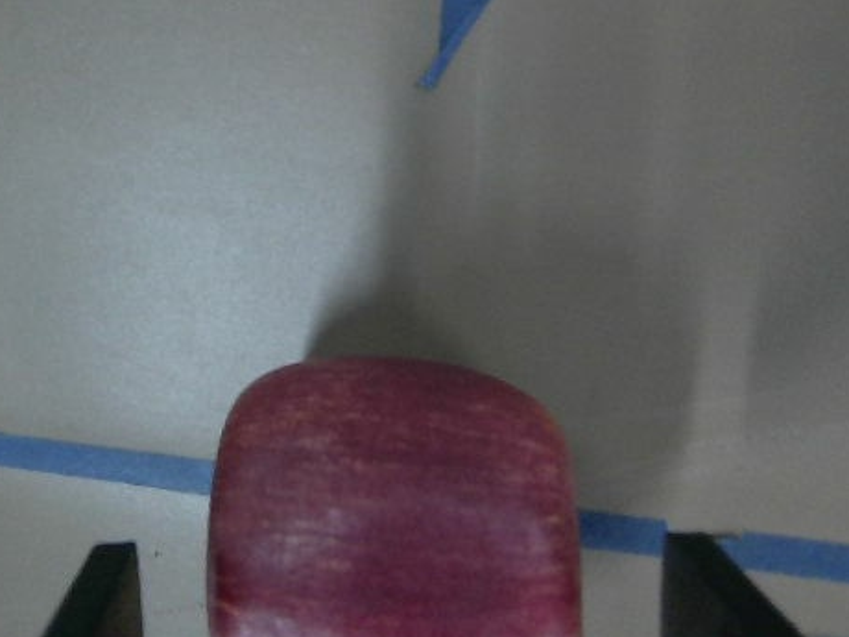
[request] tool tip to the maroon apple, distance please
Answer in centimetres. Tell me briefly.
[reply] Around 2.8 centimeters to the maroon apple.
